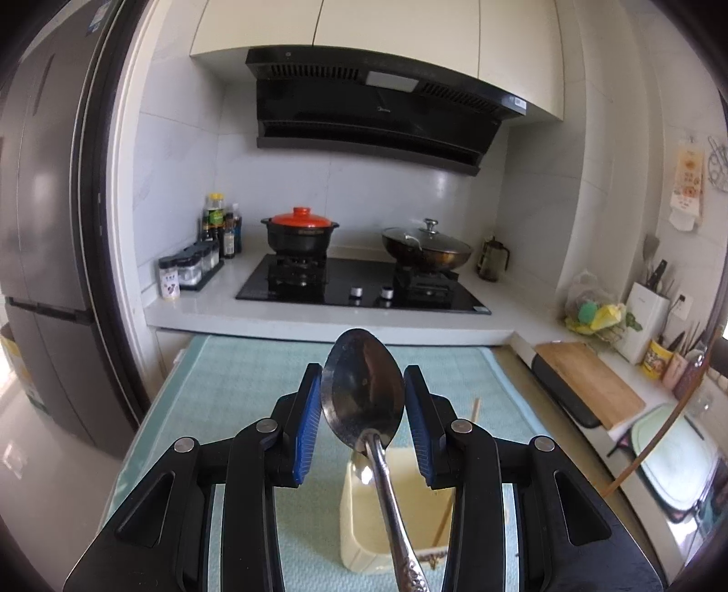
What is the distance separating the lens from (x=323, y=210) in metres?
1.11

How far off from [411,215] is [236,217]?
0.73m

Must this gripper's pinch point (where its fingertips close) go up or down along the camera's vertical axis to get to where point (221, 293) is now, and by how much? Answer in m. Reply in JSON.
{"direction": "up", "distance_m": 0.059}

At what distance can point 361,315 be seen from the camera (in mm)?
717

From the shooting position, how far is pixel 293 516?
0.947 ft

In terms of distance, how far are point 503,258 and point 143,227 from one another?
1308 mm

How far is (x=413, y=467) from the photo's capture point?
0.944ft

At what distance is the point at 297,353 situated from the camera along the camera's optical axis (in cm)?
62.7

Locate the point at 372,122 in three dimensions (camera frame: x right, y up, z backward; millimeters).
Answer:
(37, 634, -849)

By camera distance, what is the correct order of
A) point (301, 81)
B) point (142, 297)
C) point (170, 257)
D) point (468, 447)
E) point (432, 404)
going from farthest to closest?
point (301, 81), point (170, 257), point (142, 297), point (432, 404), point (468, 447)

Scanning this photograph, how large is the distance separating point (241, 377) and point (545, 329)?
0.87 m

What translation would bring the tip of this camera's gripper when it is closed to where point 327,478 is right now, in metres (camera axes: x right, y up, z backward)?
(-0.051, -0.227, -0.226)

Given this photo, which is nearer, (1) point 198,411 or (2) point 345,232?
(1) point 198,411

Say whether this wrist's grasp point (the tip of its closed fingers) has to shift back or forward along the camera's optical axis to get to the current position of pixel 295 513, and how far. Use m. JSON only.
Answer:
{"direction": "forward", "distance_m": 0.163}

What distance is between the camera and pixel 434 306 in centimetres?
81.6

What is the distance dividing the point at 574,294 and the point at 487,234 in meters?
0.56

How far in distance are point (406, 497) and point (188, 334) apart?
0.64m

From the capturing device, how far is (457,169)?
101.3cm

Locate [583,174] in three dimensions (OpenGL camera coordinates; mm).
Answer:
(737, 425, -646)

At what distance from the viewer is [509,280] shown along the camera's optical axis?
3.581ft

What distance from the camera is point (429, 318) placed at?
2.450ft

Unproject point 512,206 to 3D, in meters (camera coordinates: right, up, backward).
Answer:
(0.662, 0.418, -1.064)

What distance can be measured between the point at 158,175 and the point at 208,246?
0.987ft

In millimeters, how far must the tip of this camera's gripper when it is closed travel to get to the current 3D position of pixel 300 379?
454

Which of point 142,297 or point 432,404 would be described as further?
point 142,297

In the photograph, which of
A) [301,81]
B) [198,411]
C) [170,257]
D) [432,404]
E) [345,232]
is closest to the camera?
[432,404]

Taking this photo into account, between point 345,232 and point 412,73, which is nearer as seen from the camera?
point 412,73
